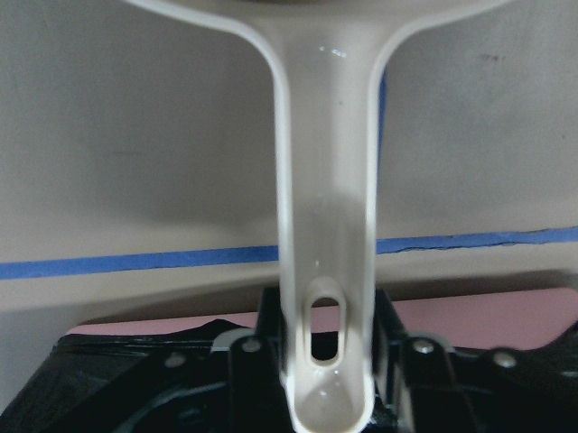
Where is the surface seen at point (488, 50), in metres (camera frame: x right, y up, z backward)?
(0.087, 0.073, -0.185)

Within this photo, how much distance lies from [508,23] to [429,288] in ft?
0.44

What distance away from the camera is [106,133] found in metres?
0.18

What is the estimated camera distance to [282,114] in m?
0.14

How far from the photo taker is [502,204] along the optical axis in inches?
8.42

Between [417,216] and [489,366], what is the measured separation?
12.0cm

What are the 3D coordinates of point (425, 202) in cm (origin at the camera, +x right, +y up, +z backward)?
(6.7, 0.6, -21.0)

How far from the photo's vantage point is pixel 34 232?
198mm

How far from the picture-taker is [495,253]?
0.737 ft

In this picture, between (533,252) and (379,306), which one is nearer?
(379,306)

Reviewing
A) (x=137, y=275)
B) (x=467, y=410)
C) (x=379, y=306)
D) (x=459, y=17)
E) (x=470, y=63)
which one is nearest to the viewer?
(x=467, y=410)

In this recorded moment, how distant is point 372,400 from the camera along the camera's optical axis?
136 mm

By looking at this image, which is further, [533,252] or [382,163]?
[533,252]

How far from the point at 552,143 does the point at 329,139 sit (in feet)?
0.42

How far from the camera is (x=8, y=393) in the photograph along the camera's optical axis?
23.2 centimetres

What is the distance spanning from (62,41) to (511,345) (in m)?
0.24

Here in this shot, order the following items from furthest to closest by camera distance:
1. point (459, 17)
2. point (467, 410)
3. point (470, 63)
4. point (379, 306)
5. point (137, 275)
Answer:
point (137, 275) > point (470, 63) > point (459, 17) > point (379, 306) > point (467, 410)

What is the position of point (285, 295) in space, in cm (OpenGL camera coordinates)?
(-0.2, -2.7, -14.2)

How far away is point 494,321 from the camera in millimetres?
215

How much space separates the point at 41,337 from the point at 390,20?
0.23 m

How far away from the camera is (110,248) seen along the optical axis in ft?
0.67

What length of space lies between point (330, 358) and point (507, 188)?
128 millimetres

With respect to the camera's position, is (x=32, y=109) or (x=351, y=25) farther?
(x=32, y=109)
